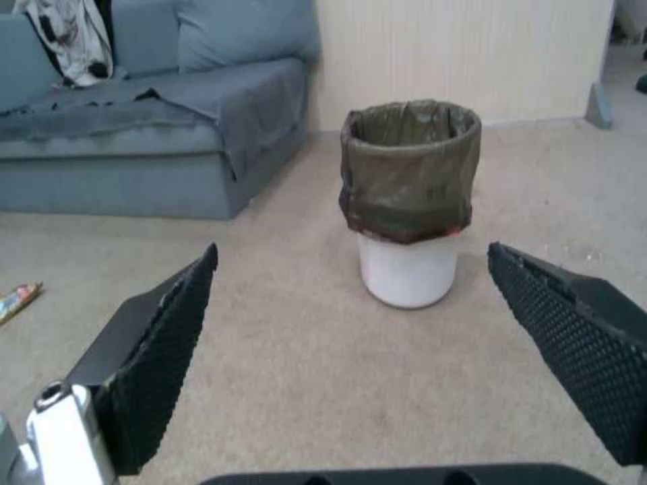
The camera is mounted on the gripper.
The bin located at (x=410, y=202) lies at roughly 55.4 cm from the camera.
Between the spot at pixel (x=117, y=175) and the spot at pixel (x=402, y=68), the more distant from the lens is the spot at pixel (x=402, y=68).
From the camera's viewpoint, the farther of the spot at pixel (x=148, y=67) and the spot at pixel (x=216, y=83) is the spot at pixel (x=148, y=67).
The scene depth at the spot at pixel (x=95, y=53) is 154.8 cm.
The straight-line distance between the spot at pixel (x=148, y=67) and the bin located at (x=410, y=202) is 157.9 cm.
The distance between the lens and the spot at pixel (x=584, y=167) is 103.0 cm.
